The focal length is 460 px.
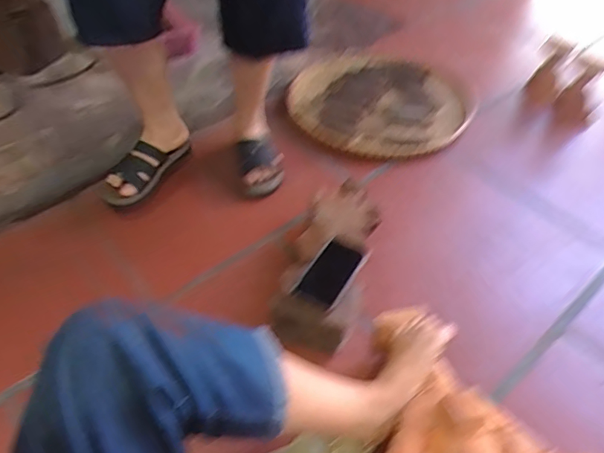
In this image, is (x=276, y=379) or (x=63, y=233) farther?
(x=63, y=233)

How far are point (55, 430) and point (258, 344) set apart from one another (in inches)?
8.05

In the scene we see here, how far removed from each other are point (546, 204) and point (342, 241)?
0.548 meters

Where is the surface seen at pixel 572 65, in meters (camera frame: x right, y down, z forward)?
(0.707, -0.420, 1.147)

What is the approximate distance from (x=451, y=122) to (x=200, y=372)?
39.27 inches

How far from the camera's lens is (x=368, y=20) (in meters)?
1.613

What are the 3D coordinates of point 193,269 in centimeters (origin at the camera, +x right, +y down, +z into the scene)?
(-22.9, 9.2, 99.4)

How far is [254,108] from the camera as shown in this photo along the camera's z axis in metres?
1.026

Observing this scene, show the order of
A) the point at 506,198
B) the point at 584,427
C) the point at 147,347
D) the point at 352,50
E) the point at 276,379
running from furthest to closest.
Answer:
1. the point at 352,50
2. the point at 506,198
3. the point at 584,427
4. the point at 276,379
5. the point at 147,347

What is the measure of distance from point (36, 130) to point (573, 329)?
1.192m

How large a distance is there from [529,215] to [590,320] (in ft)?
0.939

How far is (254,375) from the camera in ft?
1.616

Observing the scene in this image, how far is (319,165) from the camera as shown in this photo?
108.0 centimetres

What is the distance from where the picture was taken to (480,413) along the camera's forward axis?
0.547 m

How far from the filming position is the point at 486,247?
3.089ft

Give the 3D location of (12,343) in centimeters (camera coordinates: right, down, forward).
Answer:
(-53.1, 21.5, 88.2)

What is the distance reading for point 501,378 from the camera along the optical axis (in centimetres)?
74.8

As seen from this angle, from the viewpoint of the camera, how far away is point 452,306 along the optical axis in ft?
2.757

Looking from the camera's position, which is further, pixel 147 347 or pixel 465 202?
pixel 465 202

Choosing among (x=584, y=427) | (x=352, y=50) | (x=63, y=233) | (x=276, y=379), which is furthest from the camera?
(x=352, y=50)

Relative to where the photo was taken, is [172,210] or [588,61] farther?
[588,61]

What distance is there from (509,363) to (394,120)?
0.678 metres

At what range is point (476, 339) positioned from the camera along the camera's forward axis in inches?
31.49
